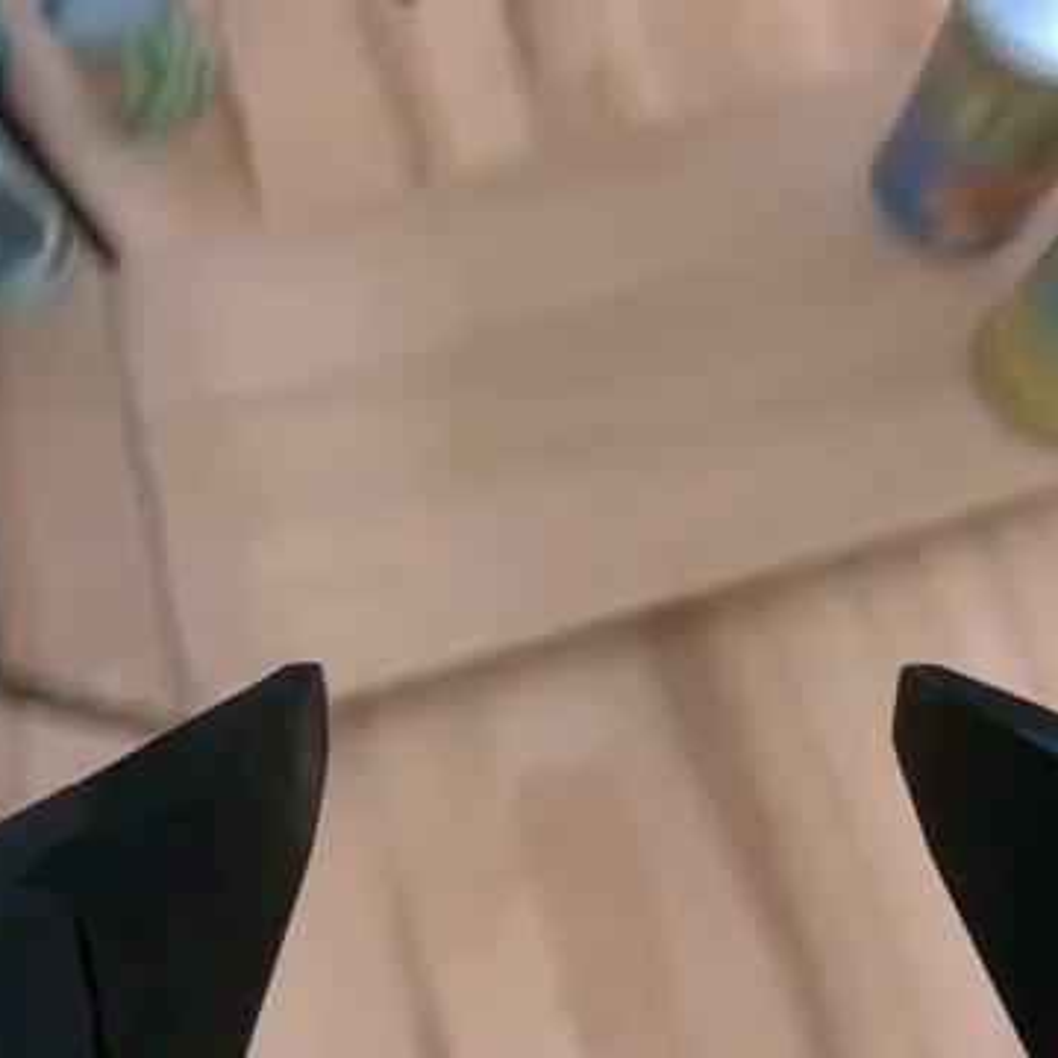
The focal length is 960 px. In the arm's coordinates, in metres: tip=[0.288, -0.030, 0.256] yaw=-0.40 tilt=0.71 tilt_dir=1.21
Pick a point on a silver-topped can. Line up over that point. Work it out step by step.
Silver-topped can: pixel (154, 83)
Where the gripper would land: (584, 825)
Gap right in the picture: about -0.192 m
Gap up in the picture: about 0.320 m
Picture right, in the arm's axes = (cos(yaw), sin(yaw)) = (cos(-0.40), sin(-0.40)) = (0.921, -0.389)
Picture up, in the arm's axes = (-sin(yaw), cos(yaw)) = (0.389, 0.921)
Move = gap right * picture right + gap up * picture up = -0.192 * (0.921, -0.389) + 0.320 * (0.389, 0.921) = (-0.052, 0.369) m
New position = tip + move = (0.288, -0.030) + (-0.052, 0.369) = (0.236, 0.339) m
Distance to move = sqrt((-0.052)^2 + 0.369^2) = 0.373 m
Lined up to begin with (within 0.02 m)? 0.373 >= 0.02, so no
